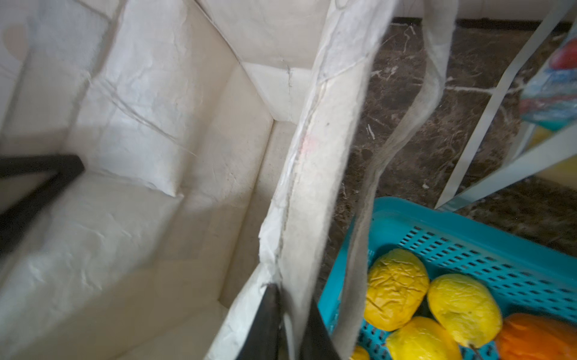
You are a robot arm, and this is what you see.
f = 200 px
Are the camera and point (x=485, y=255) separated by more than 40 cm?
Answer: No
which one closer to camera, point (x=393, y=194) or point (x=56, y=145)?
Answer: point (x=56, y=145)
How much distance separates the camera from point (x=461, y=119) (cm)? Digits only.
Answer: 27.6
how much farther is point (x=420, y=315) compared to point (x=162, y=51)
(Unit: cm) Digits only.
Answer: 6.1
